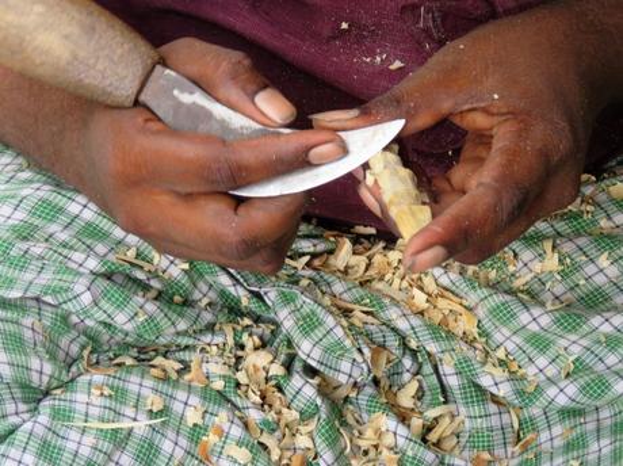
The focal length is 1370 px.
Camera-to-wood chip at (117,424) range (cm)? Tell me briefly.
64.0cm, roughly.

Measure the width of the metal blade at (236,125) from the image. Measure in cm. Tell me briefly.
Maybe 3.0cm.

What is the Euclidean distance between the metal blade at (236,125) and the wood chip at (117,424) (cm)? Answer in a sentence.
That's roughly 17.2cm.

Report the longest visible dimension of the wood chip at (117,424). Measure in cm. Tell me briefly.
Best guess, 5.0cm.

